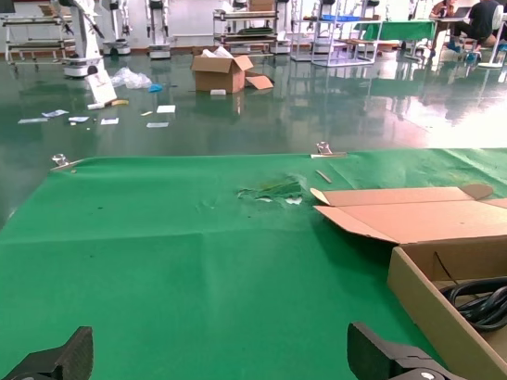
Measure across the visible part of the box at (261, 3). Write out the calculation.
True size ≈ 32.4 cm
Edges: (249, 3), (273, 3)
Apparent size = 273 - 249 = 24 px
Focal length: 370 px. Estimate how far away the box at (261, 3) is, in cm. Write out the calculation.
Distance = focal length × true size / apparent size = 370 × 32.4 / 24 = 499.5 cm
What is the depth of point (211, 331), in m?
0.371
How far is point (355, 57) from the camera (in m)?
5.089
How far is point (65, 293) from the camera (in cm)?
42.6
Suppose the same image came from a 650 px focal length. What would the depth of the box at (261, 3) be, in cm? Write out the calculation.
Distance = focal length × true size / apparent size = 650 × 32.4 / 24 = 877.5 cm
